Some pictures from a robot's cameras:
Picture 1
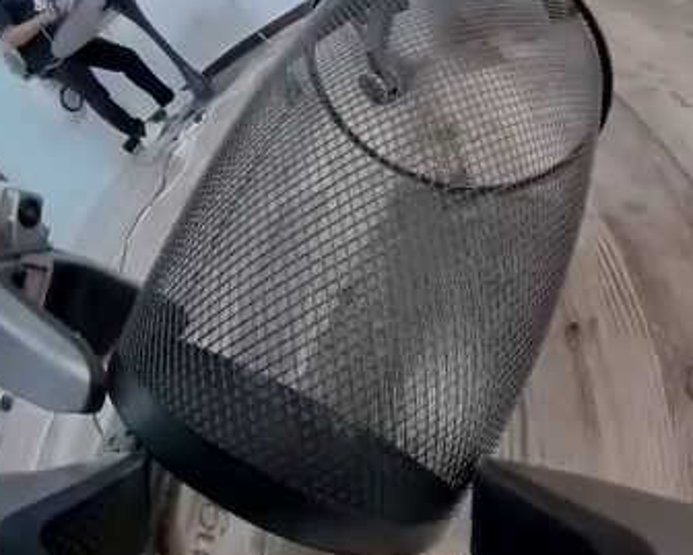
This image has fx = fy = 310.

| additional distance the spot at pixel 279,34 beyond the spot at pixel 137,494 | 1.60 m. |
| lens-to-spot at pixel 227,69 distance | 1.78 m. |
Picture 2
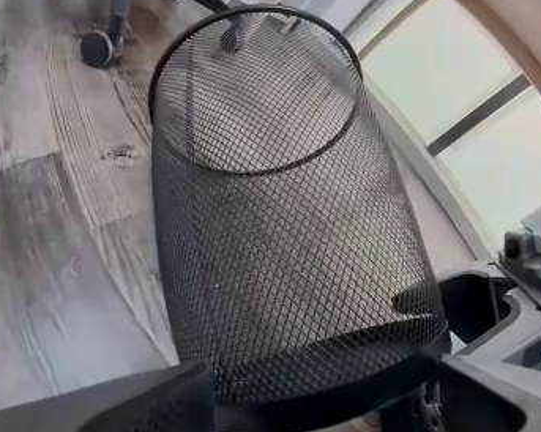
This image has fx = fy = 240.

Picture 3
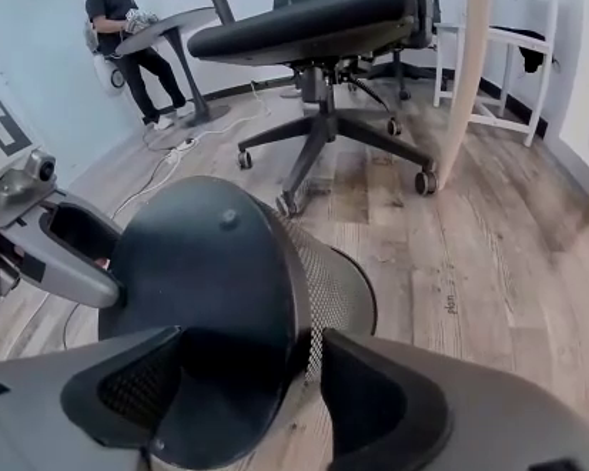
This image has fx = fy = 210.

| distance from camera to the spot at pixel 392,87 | 1.34 m. |
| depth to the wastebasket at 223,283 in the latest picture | 0.10 m. |
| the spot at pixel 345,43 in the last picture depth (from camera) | 0.32 m. |
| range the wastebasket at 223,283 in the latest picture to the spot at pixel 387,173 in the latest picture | 0.69 m. |
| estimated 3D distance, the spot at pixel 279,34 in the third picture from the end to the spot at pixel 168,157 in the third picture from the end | 1.19 m. |
